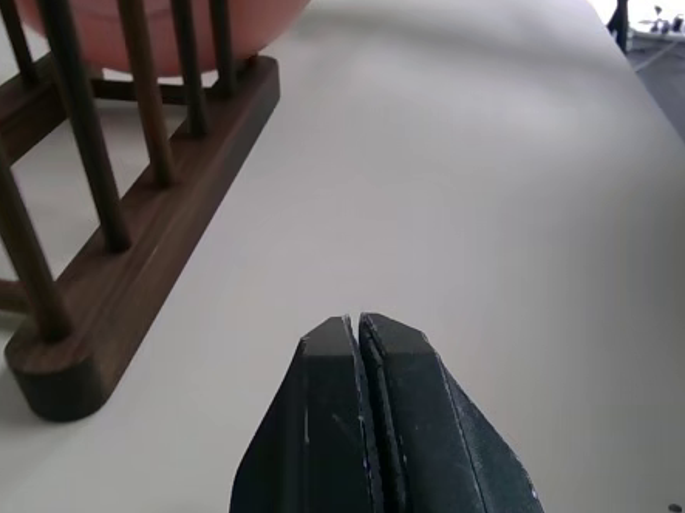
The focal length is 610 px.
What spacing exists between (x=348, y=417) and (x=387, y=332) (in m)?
0.020

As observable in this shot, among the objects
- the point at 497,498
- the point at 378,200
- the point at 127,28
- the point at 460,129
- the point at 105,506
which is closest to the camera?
the point at 497,498

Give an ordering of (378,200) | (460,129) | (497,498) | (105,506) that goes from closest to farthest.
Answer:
(497,498) < (105,506) < (378,200) < (460,129)

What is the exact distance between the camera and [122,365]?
0.172 meters

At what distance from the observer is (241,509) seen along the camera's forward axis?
0.210 feet

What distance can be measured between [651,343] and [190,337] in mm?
140

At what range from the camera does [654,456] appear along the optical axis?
0.518 ft

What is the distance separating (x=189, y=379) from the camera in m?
0.174

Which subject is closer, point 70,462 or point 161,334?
point 70,462

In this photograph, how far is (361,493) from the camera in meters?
0.061

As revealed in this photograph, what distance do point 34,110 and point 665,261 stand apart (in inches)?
10.71

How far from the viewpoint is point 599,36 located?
0.405 m

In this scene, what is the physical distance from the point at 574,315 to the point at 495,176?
0.085m

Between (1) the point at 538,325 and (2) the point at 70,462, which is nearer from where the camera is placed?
(2) the point at 70,462

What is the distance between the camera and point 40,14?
14.6cm

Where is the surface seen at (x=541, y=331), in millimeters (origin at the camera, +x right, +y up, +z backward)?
(61, -23, -193)

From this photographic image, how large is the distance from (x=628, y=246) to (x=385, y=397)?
18.4cm

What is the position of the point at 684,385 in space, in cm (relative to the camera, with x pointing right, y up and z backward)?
(9.6, -3.7, -17.7)

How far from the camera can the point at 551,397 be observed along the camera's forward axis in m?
0.172

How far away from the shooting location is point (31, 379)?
15.2cm

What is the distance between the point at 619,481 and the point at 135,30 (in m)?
0.184

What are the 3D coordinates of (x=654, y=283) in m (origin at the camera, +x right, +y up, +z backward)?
(0.105, -0.009, -0.213)

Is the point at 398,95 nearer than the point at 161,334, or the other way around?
the point at 161,334
